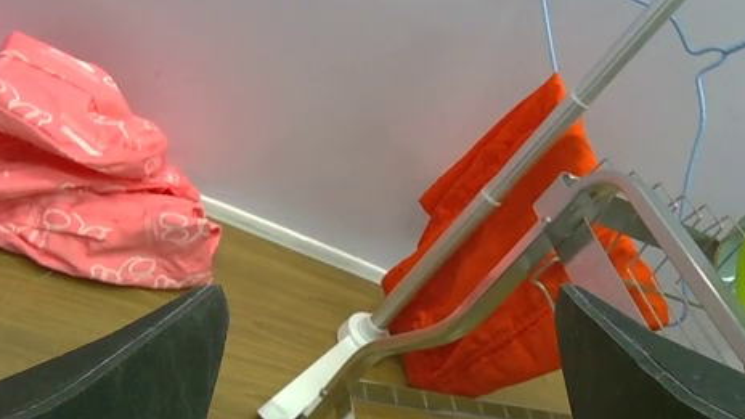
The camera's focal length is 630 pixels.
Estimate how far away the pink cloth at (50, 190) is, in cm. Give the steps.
Actual span ≈ 19.3 cm
Edge pixels: (37, 262), (75, 60)
Span in the image = √((75 - 37)² + (262 - 60)²) = 206 px
Depth = focal length · actual span / span in the image = 630 · 19.3 / 206 = 59.0 cm
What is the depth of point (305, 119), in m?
0.735
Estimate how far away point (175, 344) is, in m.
0.120
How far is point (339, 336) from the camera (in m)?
0.723
